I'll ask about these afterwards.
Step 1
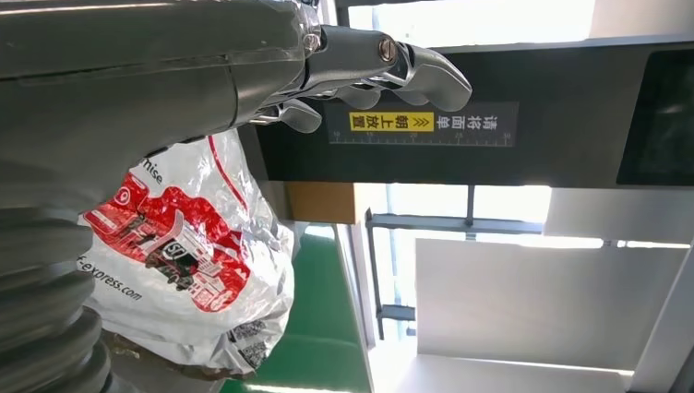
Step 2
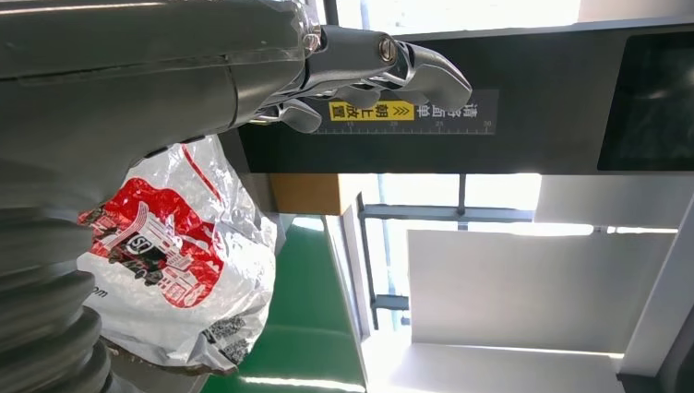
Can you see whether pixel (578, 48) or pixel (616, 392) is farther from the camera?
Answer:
Pixel (616, 392).
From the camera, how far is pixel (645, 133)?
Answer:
36.3cm.
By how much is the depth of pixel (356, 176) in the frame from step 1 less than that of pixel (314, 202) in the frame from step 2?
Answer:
11.4cm.
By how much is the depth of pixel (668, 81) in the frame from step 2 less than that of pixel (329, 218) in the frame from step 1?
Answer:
25.0cm.
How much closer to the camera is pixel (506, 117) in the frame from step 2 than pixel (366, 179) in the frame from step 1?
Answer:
7.3cm.
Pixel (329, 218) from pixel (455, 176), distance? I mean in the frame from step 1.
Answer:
22.0cm.
